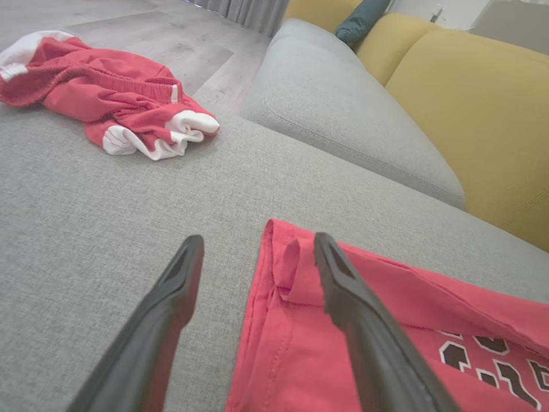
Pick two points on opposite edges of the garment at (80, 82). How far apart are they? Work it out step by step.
Actual span: about 18.7 cm
Endpoints: (8, 48), (200, 140)
Span in pixels = sqrt((200 - 8)^2 + (140 - 48)^2) = 213 px
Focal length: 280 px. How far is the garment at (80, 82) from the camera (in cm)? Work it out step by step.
Distance = focal length * actual span / span in pixels = 280 * 18.7 / 213 = 24.6 cm
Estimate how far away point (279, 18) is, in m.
3.163
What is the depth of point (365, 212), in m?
0.300
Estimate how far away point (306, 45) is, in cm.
123.7
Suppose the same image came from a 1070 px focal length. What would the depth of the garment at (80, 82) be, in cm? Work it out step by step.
Distance = focal length * actual span / span in pixels = 1070 * 18.7 / 213 = 93.9 cm
